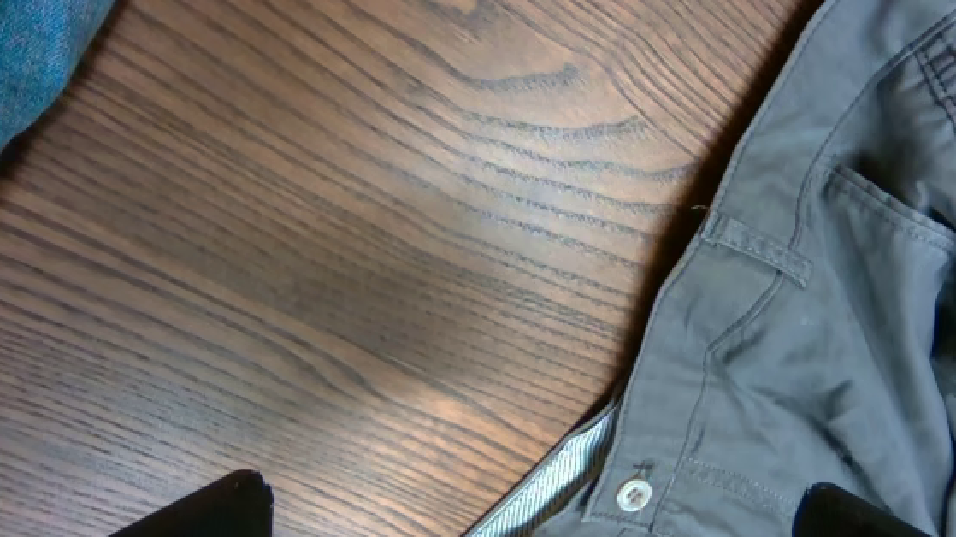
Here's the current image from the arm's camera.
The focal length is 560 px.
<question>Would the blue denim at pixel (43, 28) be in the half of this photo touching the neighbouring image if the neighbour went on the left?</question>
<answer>Yes</answer>
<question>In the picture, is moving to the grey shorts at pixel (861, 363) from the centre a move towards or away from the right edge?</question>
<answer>Towards</answer>
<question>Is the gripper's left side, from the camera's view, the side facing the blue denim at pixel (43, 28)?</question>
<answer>Yes</answer>
